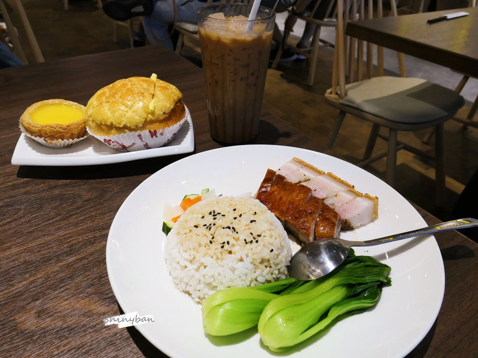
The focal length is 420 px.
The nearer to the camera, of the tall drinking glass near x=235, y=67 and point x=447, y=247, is point x=447, y=247.
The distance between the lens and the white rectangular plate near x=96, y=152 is 0.47 m.
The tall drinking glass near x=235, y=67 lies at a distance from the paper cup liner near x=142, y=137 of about 0.13 m.
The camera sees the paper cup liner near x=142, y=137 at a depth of 0.45 m.
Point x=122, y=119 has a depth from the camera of 0.44 m.
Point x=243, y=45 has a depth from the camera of 0.44 m.
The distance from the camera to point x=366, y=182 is 0.43 m.
